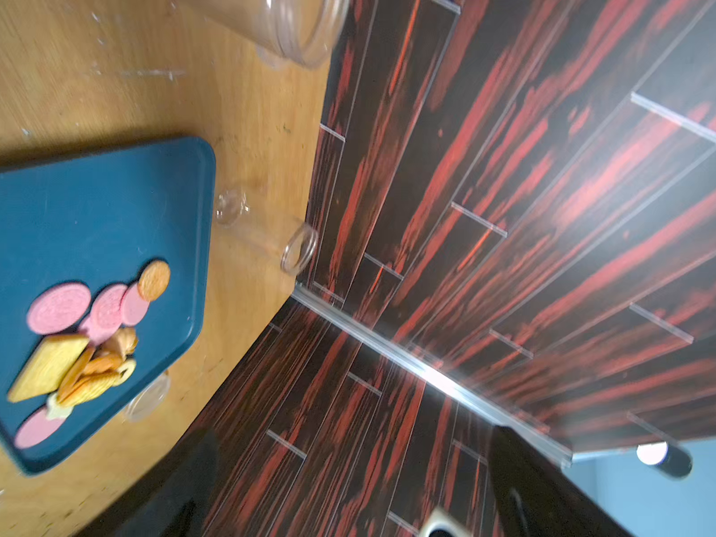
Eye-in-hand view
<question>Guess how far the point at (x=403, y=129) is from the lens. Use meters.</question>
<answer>0.487</answer>
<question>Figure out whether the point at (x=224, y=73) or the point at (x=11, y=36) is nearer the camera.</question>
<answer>point at (x=11, y=36)</answer>
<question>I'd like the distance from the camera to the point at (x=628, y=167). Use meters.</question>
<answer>0.400</answer>
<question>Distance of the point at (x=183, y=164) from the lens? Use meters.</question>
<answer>0.286</answer>
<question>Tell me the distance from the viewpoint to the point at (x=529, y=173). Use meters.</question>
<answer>0.456</answer>
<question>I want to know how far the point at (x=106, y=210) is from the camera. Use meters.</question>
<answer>0.234</answer>
